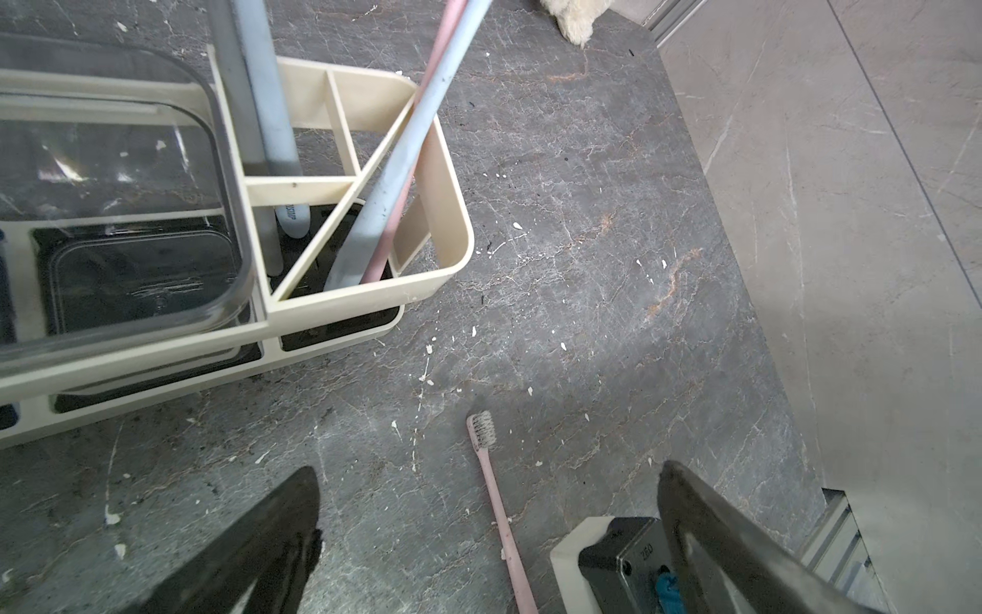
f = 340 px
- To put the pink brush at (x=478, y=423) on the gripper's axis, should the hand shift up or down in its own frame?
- down
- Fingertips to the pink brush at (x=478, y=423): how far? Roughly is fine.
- 14 centimetres
